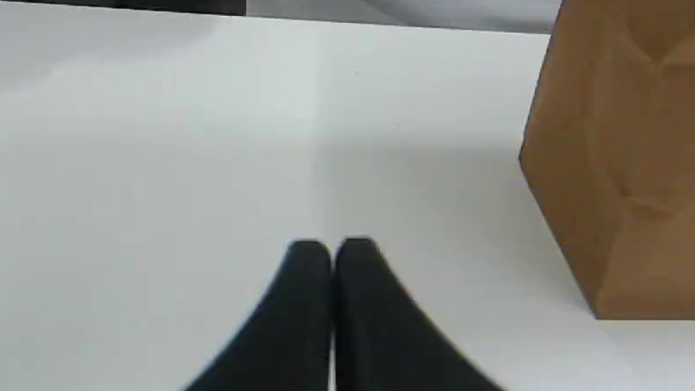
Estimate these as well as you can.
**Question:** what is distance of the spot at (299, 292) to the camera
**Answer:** Approximately 9.9 cm.

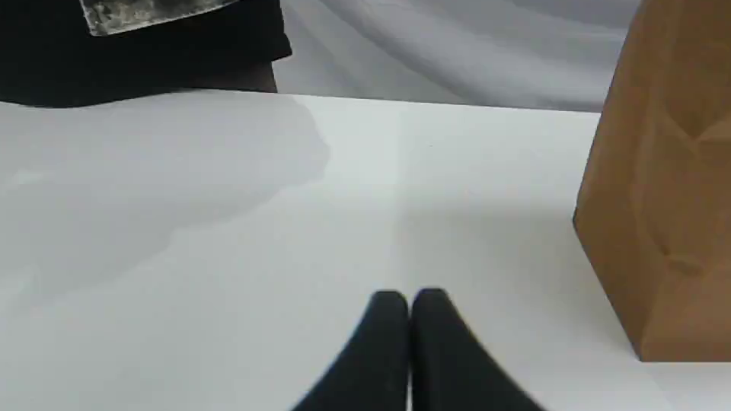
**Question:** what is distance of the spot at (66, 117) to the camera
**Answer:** Approximately 60.7 cm.

